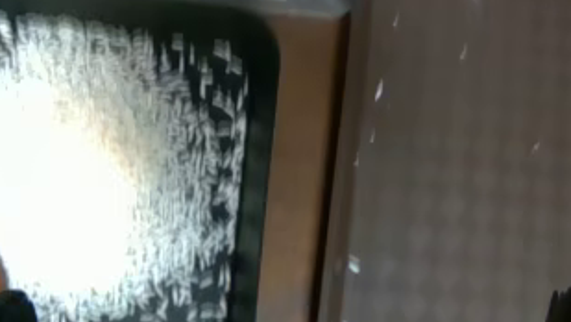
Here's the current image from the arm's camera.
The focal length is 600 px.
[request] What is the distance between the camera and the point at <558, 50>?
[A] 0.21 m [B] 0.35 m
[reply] B
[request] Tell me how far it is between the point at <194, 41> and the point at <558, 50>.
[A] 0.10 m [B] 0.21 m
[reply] B
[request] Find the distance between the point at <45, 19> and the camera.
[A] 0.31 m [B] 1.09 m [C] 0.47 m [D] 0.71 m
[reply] A
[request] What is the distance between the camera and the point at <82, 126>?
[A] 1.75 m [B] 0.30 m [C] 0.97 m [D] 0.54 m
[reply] B
